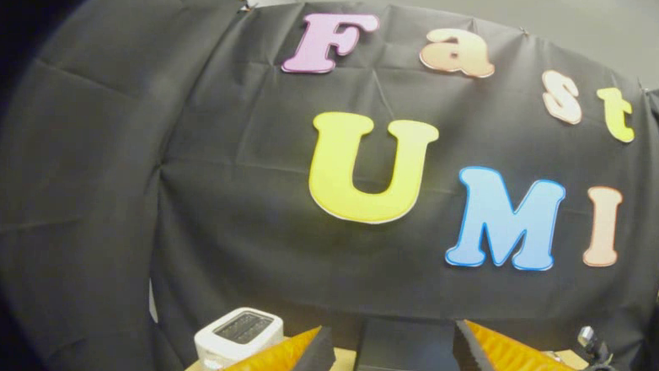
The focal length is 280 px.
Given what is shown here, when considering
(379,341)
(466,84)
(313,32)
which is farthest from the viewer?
(313,32)

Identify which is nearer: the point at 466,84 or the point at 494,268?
the point at 494,268

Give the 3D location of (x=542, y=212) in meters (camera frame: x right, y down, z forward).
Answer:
(0.626, 0.081, 0.613)

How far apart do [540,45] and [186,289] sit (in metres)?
1.669

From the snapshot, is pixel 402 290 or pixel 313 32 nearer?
pixel 402 290

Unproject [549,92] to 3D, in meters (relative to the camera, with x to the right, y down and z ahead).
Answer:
(0.753, -0.418, 0.675)

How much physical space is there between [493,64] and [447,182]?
1.769ft

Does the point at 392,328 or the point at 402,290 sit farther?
the point at 402,290

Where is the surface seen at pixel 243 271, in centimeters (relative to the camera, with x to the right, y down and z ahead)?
(-27.1, 28.3, 75.6)

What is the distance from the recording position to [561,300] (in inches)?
21.20

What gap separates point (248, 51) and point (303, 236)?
31.70 inches

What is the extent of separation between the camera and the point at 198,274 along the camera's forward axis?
76.8 centimetres

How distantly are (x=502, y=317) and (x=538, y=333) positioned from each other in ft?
0.601

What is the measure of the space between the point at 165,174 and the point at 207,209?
0.696 feet

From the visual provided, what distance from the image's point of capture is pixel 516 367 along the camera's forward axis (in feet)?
0.207

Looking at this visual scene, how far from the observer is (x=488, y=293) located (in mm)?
608

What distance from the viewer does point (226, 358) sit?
1.218ft

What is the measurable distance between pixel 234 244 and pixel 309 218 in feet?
0.832

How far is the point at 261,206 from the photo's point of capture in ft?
2.496

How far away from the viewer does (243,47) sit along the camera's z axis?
898mm

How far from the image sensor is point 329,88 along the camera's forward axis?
0.826m

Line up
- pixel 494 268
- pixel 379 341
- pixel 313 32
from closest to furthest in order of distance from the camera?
1. pixel 379 341
2. pixel 494 268
3. pixel 313 32

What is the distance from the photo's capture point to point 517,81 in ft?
2.297
